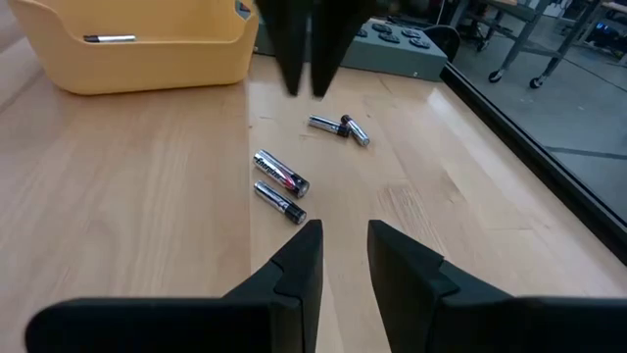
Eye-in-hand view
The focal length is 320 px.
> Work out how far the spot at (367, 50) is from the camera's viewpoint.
about 43.8 centimetres
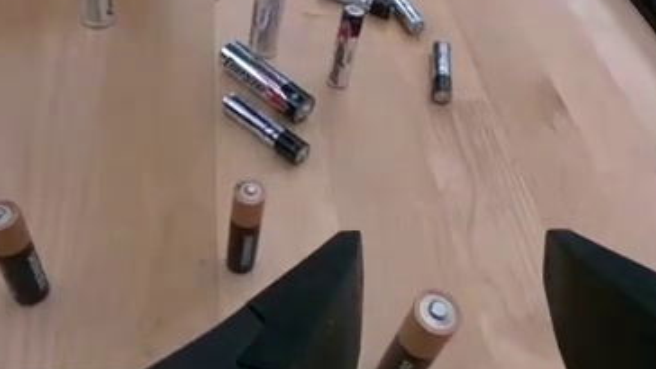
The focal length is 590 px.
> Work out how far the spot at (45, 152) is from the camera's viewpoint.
about 23.4 centimetres
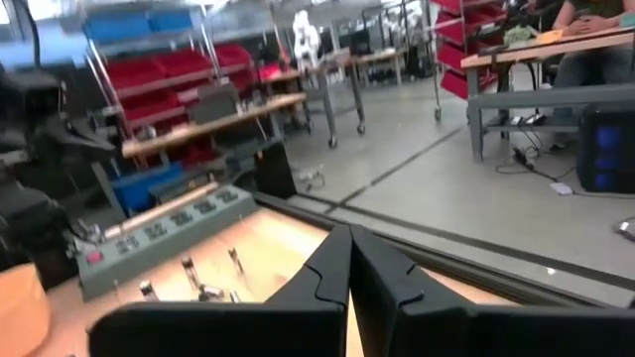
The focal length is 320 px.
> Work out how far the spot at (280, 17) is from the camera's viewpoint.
about 401.0 centimetres
